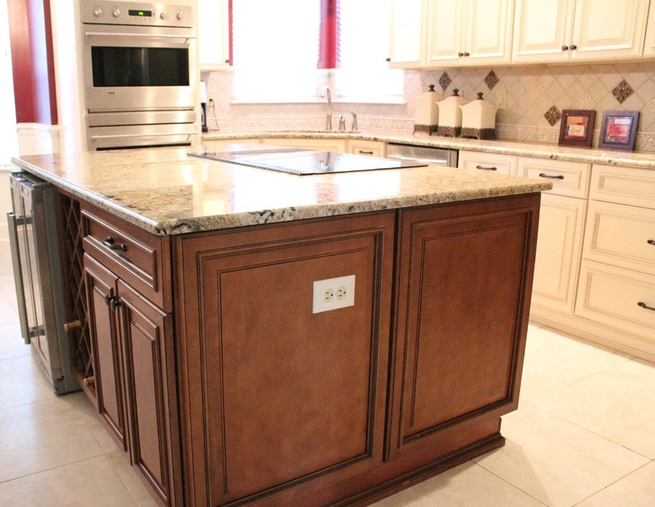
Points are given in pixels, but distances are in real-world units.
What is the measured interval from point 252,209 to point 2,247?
3976mm

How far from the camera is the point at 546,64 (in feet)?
12.7

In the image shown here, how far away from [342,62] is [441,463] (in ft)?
13.7

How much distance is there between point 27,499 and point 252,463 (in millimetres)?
777

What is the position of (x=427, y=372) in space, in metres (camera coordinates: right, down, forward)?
(0.30, 0.36, 1.88)

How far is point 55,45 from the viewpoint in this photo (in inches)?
168

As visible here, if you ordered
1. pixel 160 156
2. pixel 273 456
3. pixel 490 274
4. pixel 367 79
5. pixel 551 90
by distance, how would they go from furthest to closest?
1. pixel 367 79
2. pixel 551 90
3. pixel 160 156
4. pixel 490 274
5. pixel 273 456

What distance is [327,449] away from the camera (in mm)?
1732

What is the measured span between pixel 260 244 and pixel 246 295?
0.42 ft

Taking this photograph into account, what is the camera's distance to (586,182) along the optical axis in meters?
3.08

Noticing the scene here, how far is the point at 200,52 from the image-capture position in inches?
179

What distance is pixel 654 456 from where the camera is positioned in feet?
7.09

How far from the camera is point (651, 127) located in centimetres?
347

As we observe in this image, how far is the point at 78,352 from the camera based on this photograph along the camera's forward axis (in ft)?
8.11

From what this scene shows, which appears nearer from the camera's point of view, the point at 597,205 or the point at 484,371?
the point at 484,371

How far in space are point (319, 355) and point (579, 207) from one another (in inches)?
80.0

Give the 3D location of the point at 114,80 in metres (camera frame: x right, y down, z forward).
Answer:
(-1.40, -1.14, 4.07)

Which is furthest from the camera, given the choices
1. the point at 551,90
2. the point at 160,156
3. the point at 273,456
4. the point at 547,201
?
the point at 551,90

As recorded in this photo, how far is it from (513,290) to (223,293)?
1.04 metres

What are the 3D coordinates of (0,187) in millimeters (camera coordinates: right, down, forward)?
(-2443, -495, 4625)

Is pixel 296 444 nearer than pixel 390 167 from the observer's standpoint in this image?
Yes

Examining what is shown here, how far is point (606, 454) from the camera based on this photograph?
7.11 feet

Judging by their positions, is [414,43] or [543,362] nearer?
[543,362]
